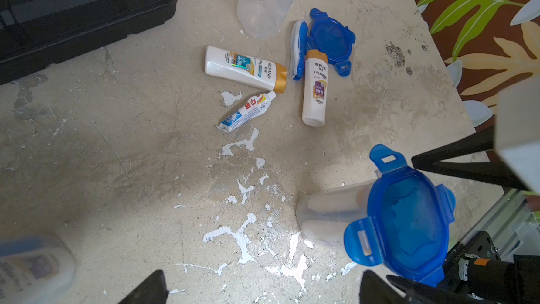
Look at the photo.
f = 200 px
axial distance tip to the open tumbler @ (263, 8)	29 cm
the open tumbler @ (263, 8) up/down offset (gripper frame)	up 14 cm
